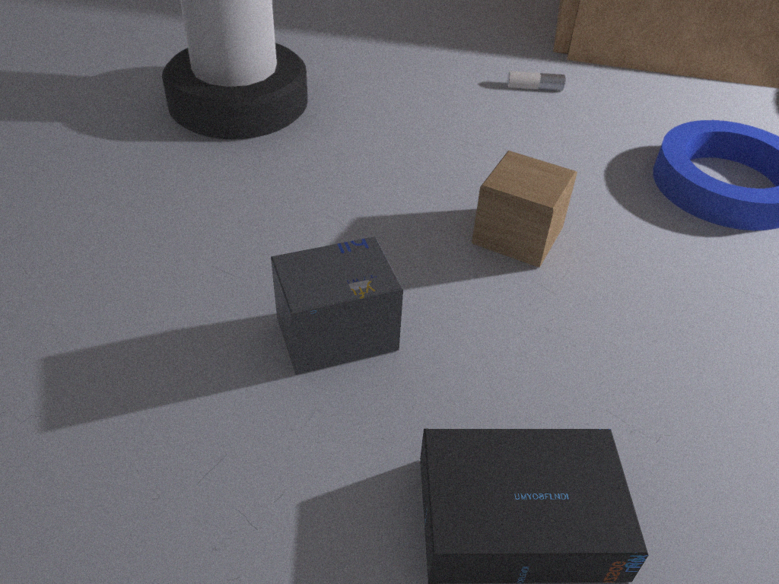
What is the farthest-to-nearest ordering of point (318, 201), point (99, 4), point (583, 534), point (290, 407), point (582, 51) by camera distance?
point (99, 4)
point (582, 51)
point (318, 201)
point (290, 407)
point (583, 534)

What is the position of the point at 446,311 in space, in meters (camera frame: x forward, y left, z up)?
(0.437, -0.035, -0.012)

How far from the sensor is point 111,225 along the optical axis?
0.484 meters

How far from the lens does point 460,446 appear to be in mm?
334

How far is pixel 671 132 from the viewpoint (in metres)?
0.553

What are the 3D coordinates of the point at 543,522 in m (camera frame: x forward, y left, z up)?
(0.308, -0.067, -0.099)

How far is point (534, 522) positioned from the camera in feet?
1.008

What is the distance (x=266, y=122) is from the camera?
1.841ft

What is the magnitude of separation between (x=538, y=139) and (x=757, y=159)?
0.557ft

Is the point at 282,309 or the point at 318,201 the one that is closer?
the point at 282,309

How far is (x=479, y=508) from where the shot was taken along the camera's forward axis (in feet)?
1.021

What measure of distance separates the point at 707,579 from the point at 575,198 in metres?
0.287

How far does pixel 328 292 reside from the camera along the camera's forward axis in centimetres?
37.3

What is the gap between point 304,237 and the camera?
48.2 centimetres

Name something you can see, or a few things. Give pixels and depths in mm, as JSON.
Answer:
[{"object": "battery", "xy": [535, 80], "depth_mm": 635}, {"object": "block", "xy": [523, 207], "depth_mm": 445}]

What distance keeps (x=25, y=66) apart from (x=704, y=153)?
0.590 meters

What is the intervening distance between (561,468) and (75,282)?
310 millimetres

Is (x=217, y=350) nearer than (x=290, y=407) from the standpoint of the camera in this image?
No
